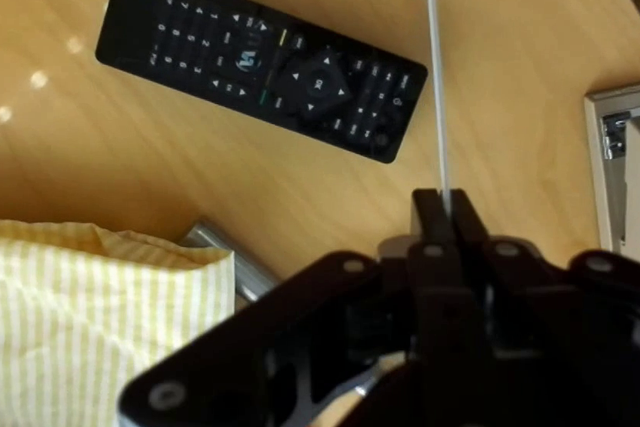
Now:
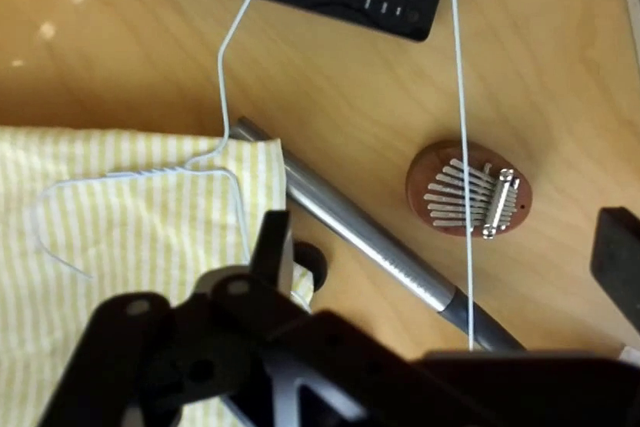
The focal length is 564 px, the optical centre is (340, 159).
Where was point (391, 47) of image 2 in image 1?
[358, 159]
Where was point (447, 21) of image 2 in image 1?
[414, 137]
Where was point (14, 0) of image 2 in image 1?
out of view
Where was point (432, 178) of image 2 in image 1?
hidden
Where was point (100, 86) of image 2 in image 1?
[56, 175]
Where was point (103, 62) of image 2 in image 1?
[61, 151]
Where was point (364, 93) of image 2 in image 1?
[328, 200]
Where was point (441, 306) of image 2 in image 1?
hidden
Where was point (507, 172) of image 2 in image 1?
hidden
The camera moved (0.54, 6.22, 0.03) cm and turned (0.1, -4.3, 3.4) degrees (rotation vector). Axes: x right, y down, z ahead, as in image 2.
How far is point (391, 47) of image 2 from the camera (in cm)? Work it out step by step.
In image 1: (358, 159)
Lens distortion: small
With the camera's turn undone = (358, 159) rotated by (-0.1, 4.3, -3.4) degrees = (401, 158)
Disparity in y = 158 - 47 = 111 px
Pixels from centre = 158 - 159 = -1 px
Depth = (focal length · move down - pixels from centre · move ahead) / disparity = (564 · 6.22 - (-1) · 0.03) / 111 = (3508.08 - (-0.03)) / 111 = 3508.11 / 111 = 31.6 cm
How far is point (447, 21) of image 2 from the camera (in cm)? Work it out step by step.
In image 1: (414, 137)
Lens distortion: small
With the camera's turn undone = (414, 137) rotated by (-0.1, 4.3, -3.4) degrees = (456, 132)
Disparity in y = 132 - 21 = 111 px
Pixels from centre = 132 - 159 = -27 px
Depth = (focal length · move down - pixels from centre · move ahead) / disparity = (564 · 6.22 - (-27) · 0.03) / 111 = (3508.08 - (-0.81)) / 111 = 3508.89 / 111 = 31.6 cm
